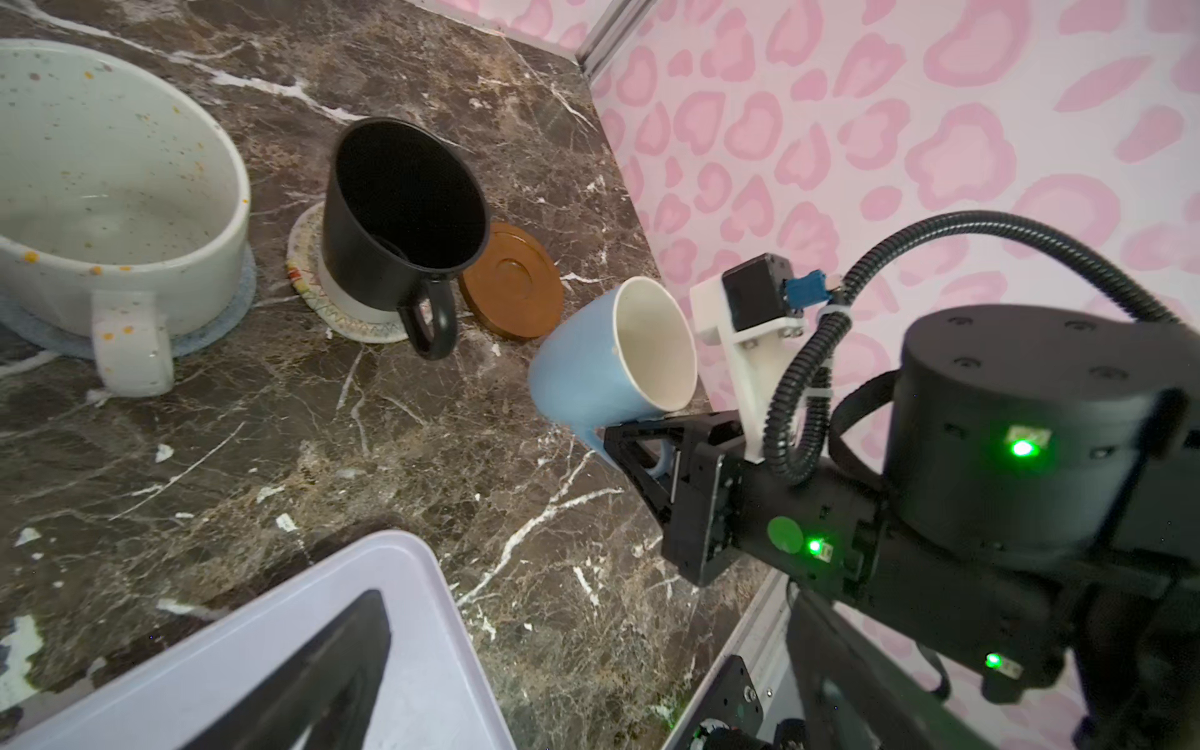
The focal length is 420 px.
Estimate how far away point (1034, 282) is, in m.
0.40
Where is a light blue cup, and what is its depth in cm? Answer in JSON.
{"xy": [614, 363], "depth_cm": 24.2}
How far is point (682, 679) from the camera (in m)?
0.41
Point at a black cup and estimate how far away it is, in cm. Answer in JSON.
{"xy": [406, 209], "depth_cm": 29.6}
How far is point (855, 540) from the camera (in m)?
0.17
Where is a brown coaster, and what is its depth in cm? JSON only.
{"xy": [510, 285], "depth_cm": 39.1}
